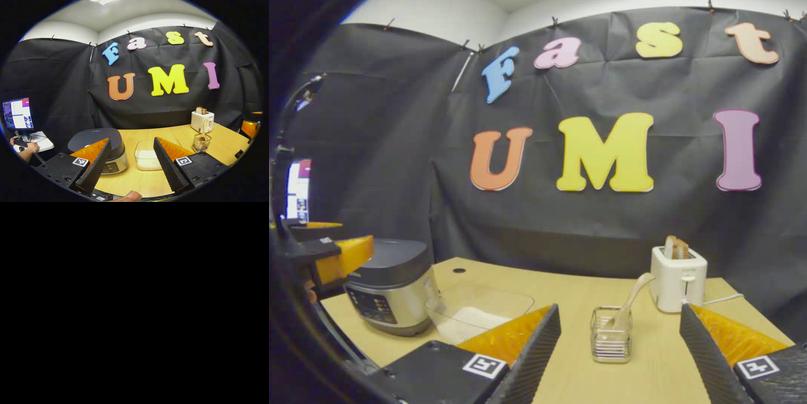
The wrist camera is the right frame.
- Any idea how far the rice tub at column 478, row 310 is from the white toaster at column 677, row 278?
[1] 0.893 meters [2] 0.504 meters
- 2
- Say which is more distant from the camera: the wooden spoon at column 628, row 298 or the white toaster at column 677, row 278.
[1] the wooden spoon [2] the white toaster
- 2
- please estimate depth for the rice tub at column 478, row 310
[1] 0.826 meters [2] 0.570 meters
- 2
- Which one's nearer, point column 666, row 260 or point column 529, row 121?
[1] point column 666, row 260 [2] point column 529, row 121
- 1
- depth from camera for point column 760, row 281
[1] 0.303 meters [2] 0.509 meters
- 2
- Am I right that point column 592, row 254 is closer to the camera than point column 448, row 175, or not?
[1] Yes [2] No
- 1
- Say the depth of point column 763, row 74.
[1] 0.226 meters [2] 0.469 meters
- 2
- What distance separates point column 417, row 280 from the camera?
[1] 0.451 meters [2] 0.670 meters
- 1
